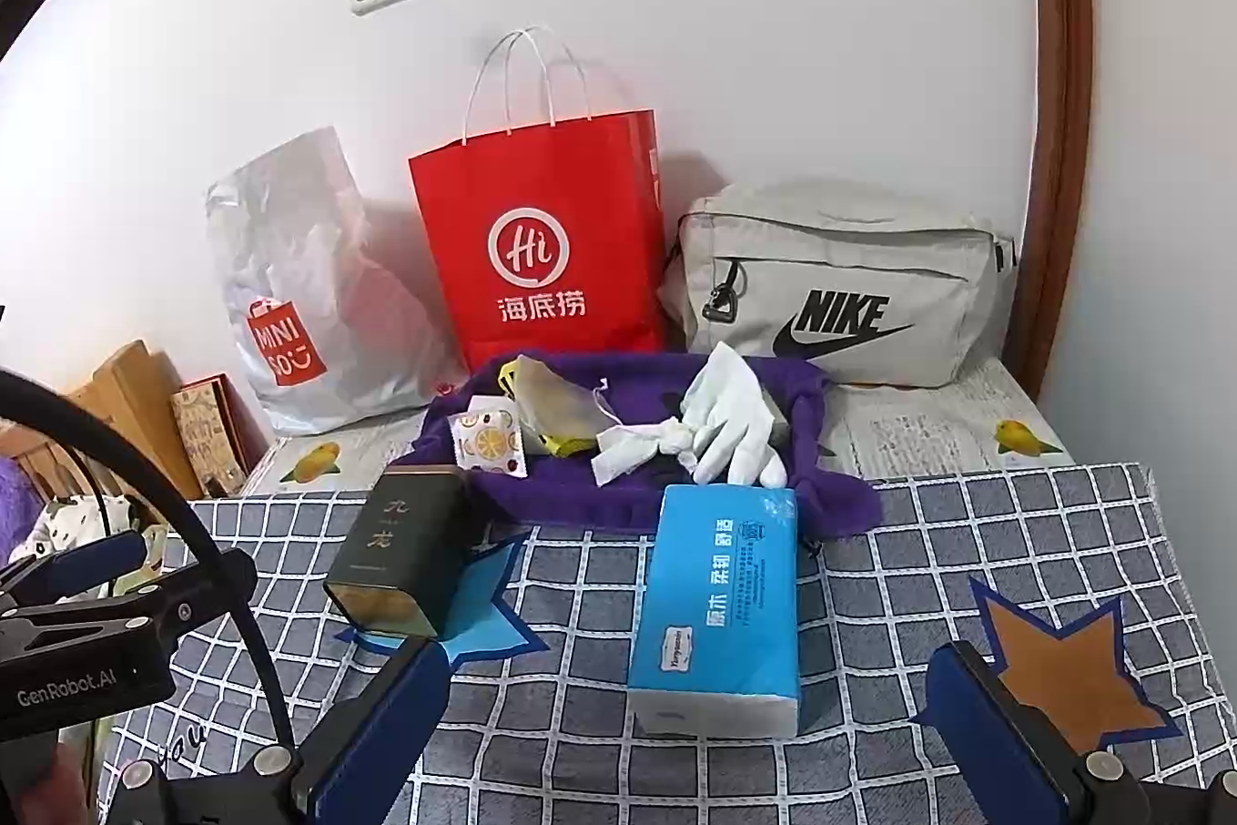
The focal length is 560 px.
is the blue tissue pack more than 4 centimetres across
Yes
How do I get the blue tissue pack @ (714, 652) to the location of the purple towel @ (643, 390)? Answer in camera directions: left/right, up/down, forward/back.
Left 5.9 centimetres, up 18.1 centimetres, forward 28.7 centimetres
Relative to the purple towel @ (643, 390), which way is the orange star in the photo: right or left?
Right
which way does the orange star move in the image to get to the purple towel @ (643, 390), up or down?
Up
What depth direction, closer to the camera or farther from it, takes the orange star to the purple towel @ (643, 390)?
Farther
